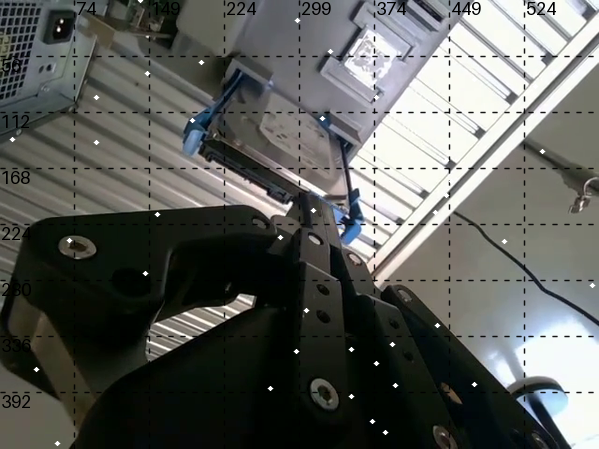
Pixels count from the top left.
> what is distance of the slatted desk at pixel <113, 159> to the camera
37.4 cm
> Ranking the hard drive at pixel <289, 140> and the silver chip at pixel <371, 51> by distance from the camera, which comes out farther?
the silver chip
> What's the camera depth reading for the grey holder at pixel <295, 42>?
31.0 cm
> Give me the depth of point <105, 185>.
38.9 cm
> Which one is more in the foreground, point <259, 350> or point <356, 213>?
point <259, 350>
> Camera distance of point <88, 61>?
31.9 cm
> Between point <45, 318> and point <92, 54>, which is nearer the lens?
point <45, 318>
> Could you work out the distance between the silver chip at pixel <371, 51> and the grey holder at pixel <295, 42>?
6.5 cm
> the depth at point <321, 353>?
7.0 cm
